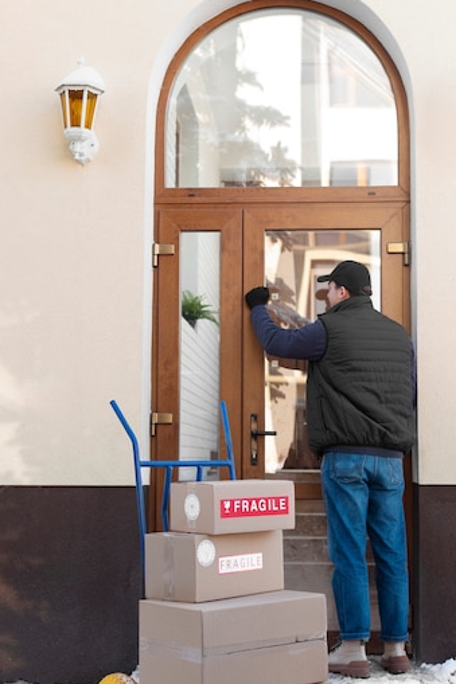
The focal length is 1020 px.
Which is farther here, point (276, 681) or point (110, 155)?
point (110, 155)

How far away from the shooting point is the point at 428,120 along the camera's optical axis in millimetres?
5004

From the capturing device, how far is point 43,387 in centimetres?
498

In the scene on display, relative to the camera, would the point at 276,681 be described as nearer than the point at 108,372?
Yes

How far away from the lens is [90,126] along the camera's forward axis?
16.3ft

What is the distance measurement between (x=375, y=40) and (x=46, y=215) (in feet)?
6.31

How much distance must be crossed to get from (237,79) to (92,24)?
81 cm

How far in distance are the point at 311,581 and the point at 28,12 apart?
316cm

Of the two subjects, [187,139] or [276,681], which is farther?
[187,139]

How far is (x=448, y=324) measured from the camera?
4.89m

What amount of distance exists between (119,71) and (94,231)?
813 mm

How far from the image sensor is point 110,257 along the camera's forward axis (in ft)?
16.5

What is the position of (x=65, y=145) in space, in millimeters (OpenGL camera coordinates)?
(-808, 975, -5091)

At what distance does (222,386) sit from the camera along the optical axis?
16.8 feet

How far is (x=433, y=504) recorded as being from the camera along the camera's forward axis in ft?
15.7

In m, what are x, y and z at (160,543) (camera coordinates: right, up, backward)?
(-0.24, -0.73, -3.70)

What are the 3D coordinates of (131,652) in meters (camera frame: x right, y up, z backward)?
(-0.46, -1.46, -4.83)

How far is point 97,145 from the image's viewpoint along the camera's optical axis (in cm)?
505

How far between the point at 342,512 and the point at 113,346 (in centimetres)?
136

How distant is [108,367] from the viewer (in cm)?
496

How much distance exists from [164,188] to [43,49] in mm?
916
